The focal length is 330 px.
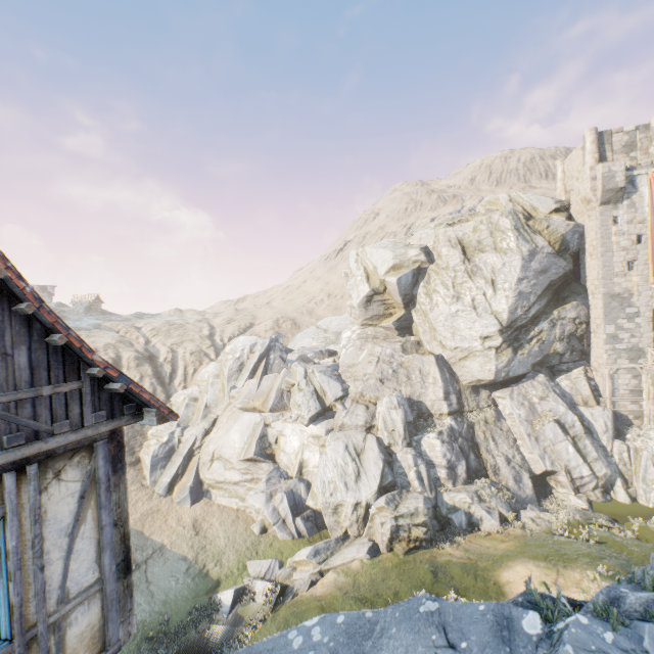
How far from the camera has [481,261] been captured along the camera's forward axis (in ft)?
89.6

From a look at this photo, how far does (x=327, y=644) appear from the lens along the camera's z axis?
429 centimetres

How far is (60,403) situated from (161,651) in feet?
56.0

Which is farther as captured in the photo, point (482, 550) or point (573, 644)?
point (482, 550)

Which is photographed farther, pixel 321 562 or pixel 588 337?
pixel 588 337

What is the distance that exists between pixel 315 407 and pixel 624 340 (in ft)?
77.6

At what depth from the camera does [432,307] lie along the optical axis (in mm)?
28969

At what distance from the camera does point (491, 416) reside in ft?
82.8

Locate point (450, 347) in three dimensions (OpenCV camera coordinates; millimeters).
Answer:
(10438, 1776, 27719)

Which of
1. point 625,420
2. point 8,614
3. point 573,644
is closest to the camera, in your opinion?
point 8,614

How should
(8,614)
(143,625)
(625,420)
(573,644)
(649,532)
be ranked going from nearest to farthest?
(8,614) < (573,644) < (143,625) < (649,532) < (625,420)

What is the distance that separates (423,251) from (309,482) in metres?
22.1

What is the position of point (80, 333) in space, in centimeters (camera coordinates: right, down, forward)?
(-3297, 89, 4369)

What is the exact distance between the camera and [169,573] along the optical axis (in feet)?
59.2

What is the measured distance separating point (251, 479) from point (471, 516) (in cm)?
1492

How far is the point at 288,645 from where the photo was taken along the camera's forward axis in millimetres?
4355

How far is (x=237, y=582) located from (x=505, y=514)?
52.1ft

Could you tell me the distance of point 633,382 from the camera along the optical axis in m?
24.0

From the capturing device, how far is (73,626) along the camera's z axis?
3.96 meters

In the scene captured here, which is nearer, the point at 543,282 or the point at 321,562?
the point at 321,562

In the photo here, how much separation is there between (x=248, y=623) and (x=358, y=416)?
553 inches

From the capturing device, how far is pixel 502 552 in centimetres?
1684

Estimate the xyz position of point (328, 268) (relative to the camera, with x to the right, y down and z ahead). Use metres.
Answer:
(0.36, -13.77, 76.62)
